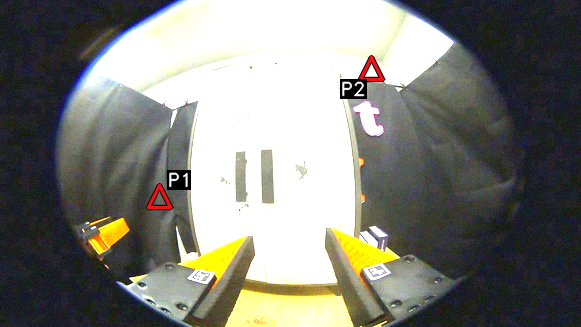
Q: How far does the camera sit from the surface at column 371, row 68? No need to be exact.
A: 1.48 m
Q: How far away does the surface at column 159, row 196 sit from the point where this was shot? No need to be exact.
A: 1.05 m
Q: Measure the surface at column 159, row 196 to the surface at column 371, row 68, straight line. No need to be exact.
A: 2.98 m
